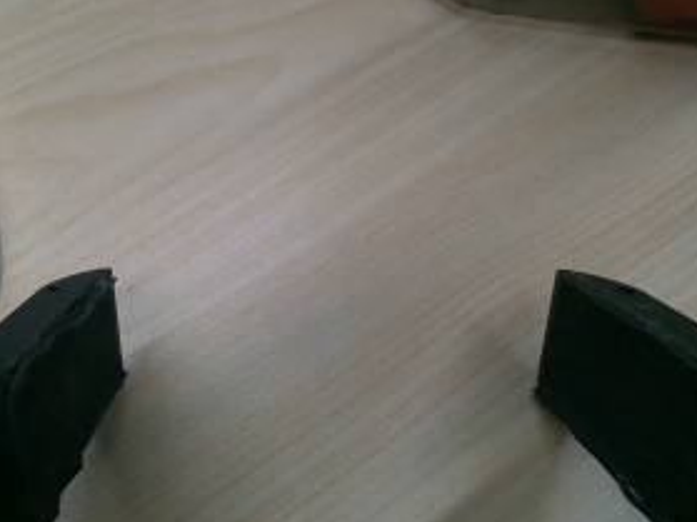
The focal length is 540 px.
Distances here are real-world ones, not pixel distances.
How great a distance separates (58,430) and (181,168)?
0.076 metres

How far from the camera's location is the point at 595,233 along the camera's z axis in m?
0.130

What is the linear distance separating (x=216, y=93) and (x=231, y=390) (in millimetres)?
79

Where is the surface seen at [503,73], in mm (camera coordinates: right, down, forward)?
(41, -50, 152)

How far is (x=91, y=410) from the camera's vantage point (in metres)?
0.075

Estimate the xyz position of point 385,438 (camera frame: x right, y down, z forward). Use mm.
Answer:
(7, 34, 103)

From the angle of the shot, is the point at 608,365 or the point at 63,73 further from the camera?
the point at 63,73

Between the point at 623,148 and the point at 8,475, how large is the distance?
0.481 ft

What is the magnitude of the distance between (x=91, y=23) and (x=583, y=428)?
0.512 feet

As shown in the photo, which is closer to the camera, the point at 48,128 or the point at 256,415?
the point at 256,415

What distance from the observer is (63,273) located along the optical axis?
0.367 feet

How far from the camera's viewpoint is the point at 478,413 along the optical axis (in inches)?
4.23

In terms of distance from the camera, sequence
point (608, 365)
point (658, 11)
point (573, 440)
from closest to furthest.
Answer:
point (608, 365)
point (573, 440)
point (658, 11)

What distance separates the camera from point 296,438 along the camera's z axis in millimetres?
101

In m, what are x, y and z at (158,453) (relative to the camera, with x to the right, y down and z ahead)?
(-0.036, 0.036, 0.097)

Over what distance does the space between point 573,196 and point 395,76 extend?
0.178ft

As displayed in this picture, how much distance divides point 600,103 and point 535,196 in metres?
0.037

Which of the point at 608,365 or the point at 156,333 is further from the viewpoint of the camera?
the point at 156,333

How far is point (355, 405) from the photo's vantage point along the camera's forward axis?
0.346ft

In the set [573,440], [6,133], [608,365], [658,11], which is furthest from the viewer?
[658,11]

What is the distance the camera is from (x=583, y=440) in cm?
8.8

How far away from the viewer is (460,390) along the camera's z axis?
0.109 meters

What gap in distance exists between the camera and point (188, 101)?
0.137m
